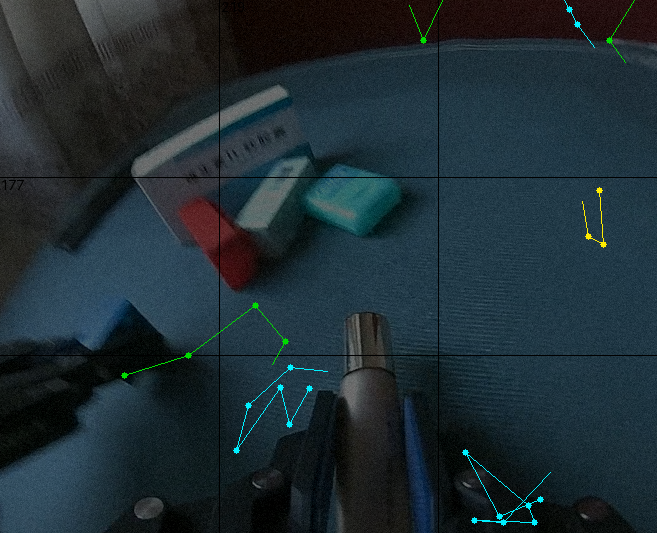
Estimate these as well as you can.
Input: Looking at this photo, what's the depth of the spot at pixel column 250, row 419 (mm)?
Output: ~151 mm.
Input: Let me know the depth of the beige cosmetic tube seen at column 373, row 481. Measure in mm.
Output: ~86 mm.
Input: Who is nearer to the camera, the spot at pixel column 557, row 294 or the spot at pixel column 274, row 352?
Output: The spot at pixel column 557, row 294.
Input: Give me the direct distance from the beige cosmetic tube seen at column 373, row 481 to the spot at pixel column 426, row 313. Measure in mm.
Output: ~86 mm.
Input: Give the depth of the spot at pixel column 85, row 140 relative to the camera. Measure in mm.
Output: ~491 mm.
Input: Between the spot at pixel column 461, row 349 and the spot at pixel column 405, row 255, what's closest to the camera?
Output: The spot at pixel column 461, row 349.
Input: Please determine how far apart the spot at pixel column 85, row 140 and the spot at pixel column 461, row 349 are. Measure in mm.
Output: ~591 mm.
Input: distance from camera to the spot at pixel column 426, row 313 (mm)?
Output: ~159 mm.
